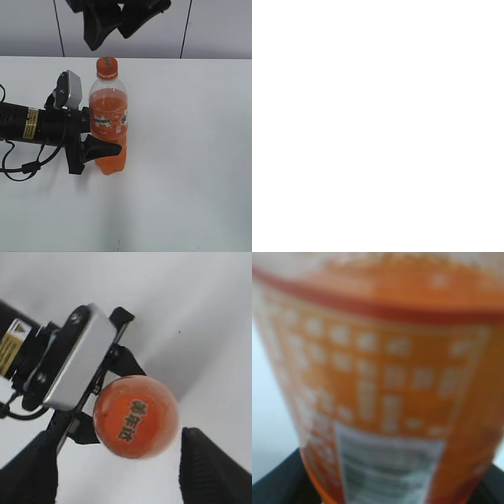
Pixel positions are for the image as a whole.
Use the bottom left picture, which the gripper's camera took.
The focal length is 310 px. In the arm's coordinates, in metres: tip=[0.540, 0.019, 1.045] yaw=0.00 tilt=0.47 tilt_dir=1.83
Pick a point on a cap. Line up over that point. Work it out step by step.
Cap: at (135, 416)
Where the gripper would land: (130, 438)
Gap right in the picture ≈ 0.003 m
Gap up in the picture ≈ 0.011 m
Picture right, in the arm's axes = (cos(yaw), sin(yaw)) = (cos(0.00), sin(0.00)) = (1.000, 0.000)
Picture up, in the arm's axes = (-sin(yaw), cos(yaw)) = (0.000, 1.000)
Move = gap right · picture right + gap up · picture up = 0.003 · (1.000, 0.000) + 0.011 · (0.000, 1.000) = (0.003, 0.011) m
Goal = tip + move = (0.540, 0.019) + (0.003, 0.011) = (0.543, 0.030) m
Length of the move = √(0.003² + 0.011²) = 0.011 m
Lined up already (within 0.02 m)? 0.011 < 0.02, so yes
